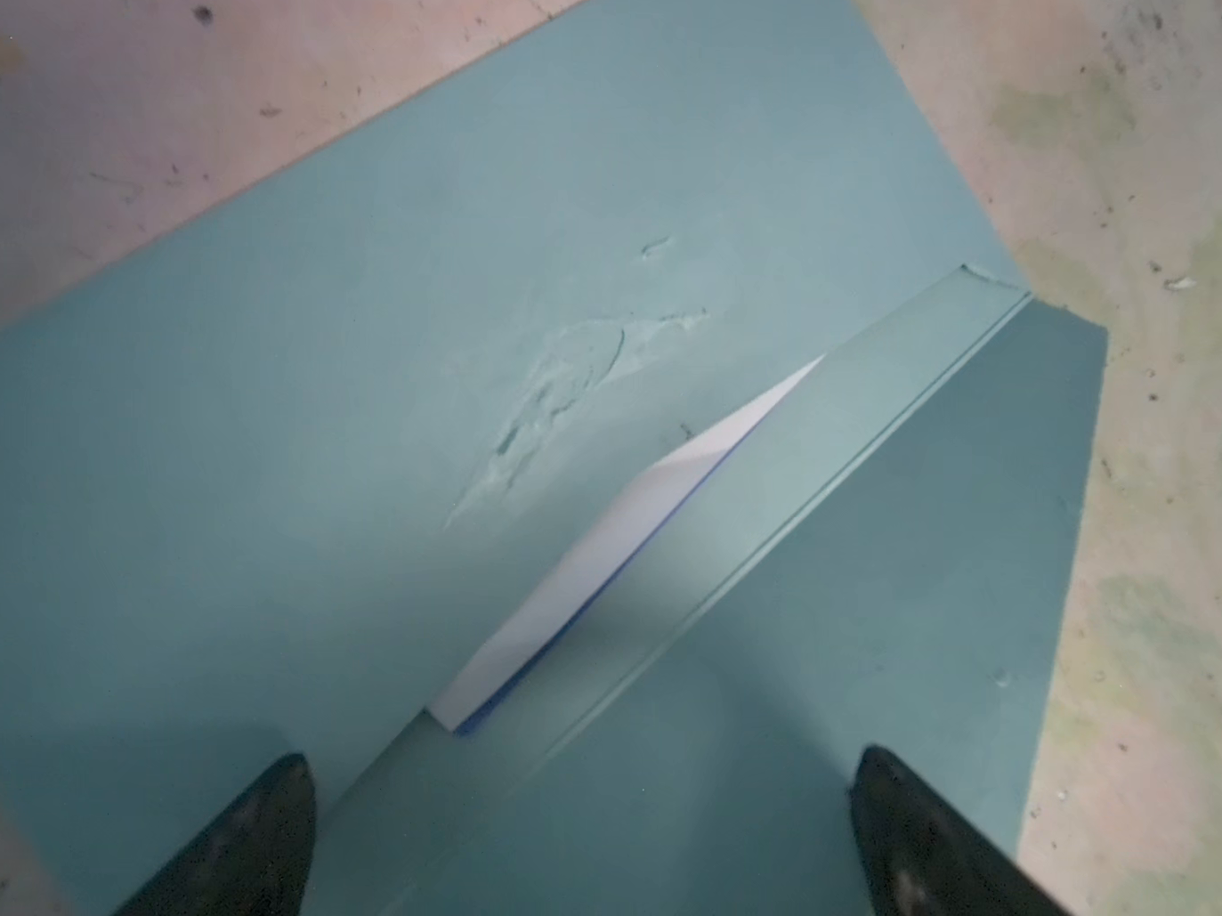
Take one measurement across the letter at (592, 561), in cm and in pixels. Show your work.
Physical size ≈ 8.2 cm
Opposite edges: (439, 722), (739, 408)
Apparent size = sqrt((739 - 439)^2 + (722 - 408)^2) = 434 px
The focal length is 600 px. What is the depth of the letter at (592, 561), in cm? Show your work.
Depth = focal length * physical size / apparent size = 600 * 8.2 / 434 = 11.3 cm
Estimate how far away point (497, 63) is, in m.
0.125
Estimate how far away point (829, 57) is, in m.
0.145
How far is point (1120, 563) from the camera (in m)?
0.151
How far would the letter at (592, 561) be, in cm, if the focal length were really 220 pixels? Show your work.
Depth = focal length * physical size / apparent size = 220 * 8.2 / 434 = 4.2 cm
